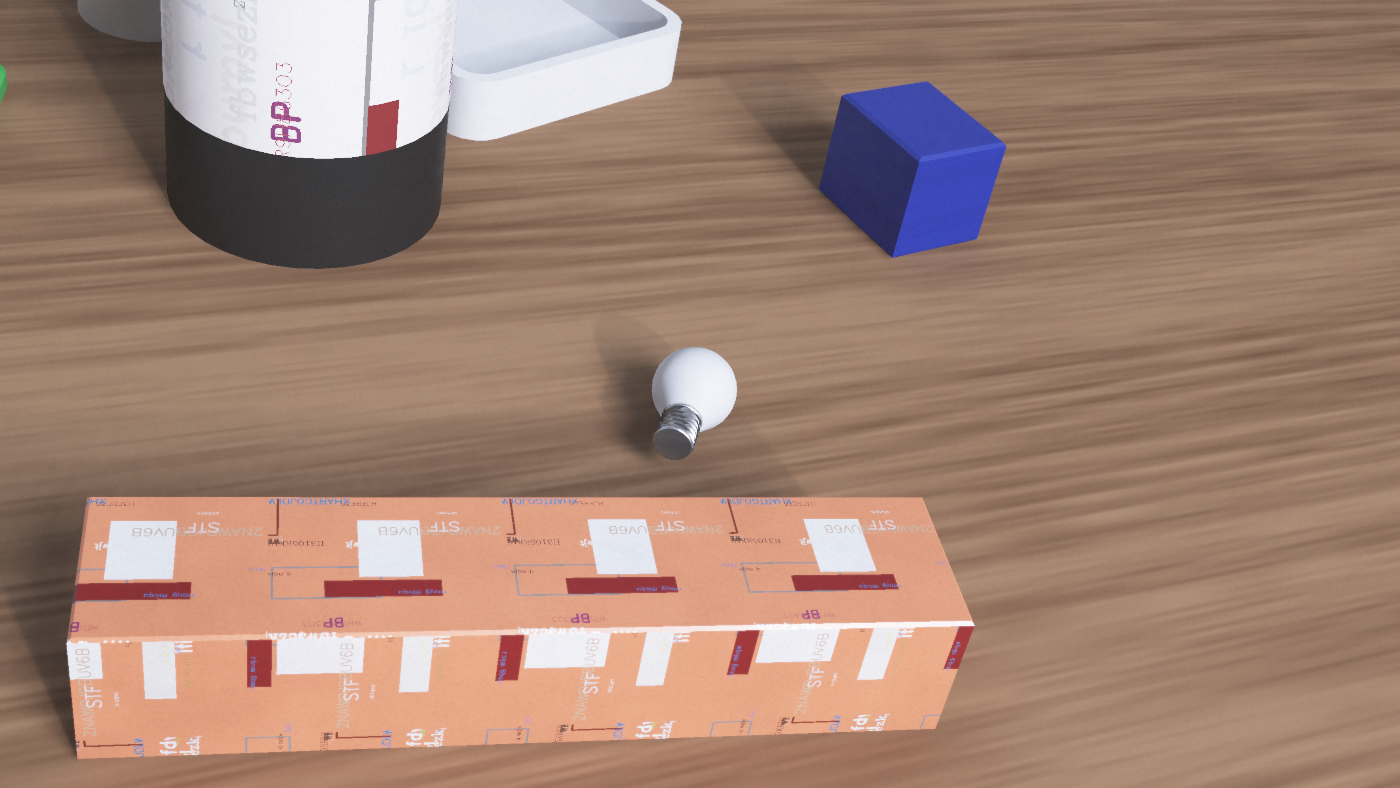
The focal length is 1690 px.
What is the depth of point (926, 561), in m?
0.408
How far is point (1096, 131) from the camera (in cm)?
68.7
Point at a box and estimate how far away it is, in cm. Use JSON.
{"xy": [503, 621], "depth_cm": 37.0}
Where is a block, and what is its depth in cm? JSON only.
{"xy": [910, 167], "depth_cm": 56.4}
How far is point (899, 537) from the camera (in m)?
0.413
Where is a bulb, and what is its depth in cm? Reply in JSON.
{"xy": [690, 398], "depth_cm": 47.4}
